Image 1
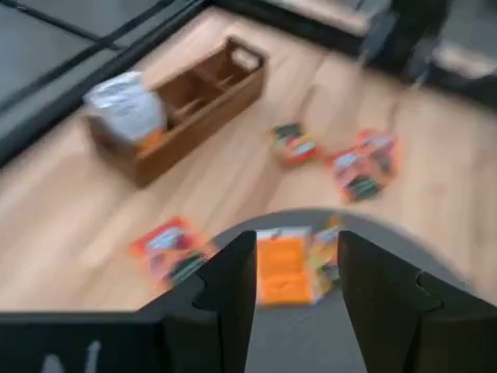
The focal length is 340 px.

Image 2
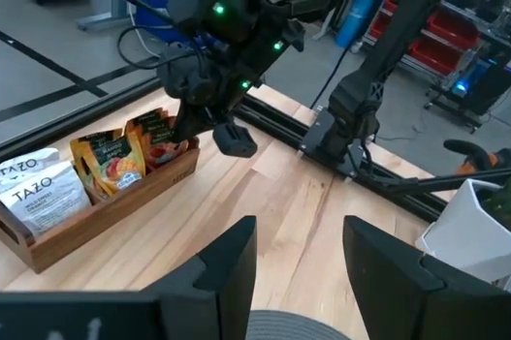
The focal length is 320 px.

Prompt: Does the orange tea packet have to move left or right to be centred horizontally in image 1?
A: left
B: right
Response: B: right

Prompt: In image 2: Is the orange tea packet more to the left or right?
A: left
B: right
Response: A: left

